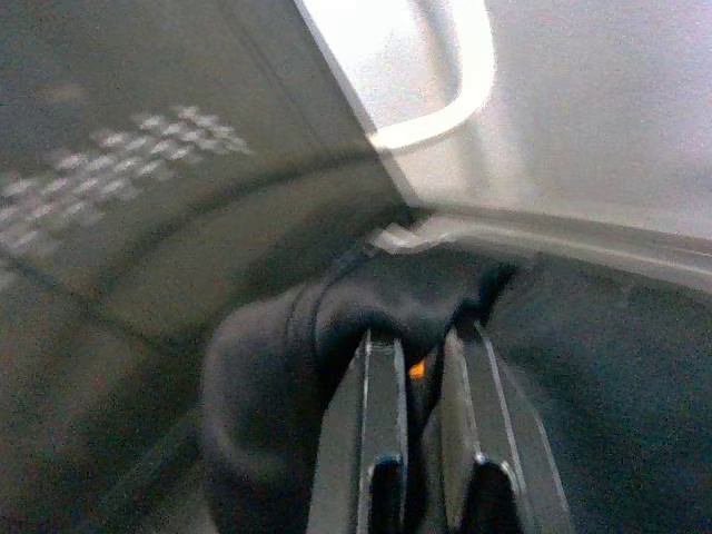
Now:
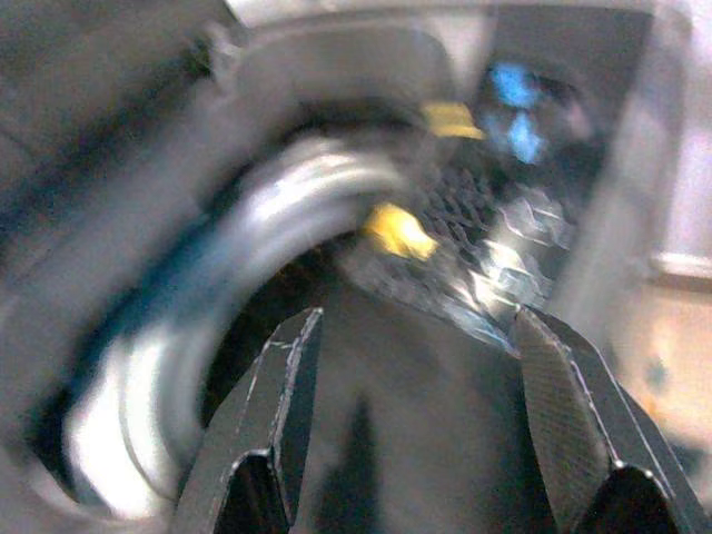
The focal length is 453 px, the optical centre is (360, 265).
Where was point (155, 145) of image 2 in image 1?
hidden
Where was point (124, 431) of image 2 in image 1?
out of view
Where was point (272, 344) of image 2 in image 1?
on the gripper
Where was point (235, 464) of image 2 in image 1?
on the gripper
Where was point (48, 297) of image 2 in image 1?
out of view
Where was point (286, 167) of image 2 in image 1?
hidden
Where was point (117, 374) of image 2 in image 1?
out of view
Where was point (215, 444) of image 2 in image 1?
on the gripper
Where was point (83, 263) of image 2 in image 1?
out of view
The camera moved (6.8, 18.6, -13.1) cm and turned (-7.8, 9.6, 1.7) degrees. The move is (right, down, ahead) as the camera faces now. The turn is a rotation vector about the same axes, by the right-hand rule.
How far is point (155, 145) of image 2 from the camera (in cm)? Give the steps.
In image 1: hidden, so can't triangulate
Depth by eye: about 39.3 cm
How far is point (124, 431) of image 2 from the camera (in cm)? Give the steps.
In image 1: out of view, so can't triangulate
Depth by eye: about 36.4 cm
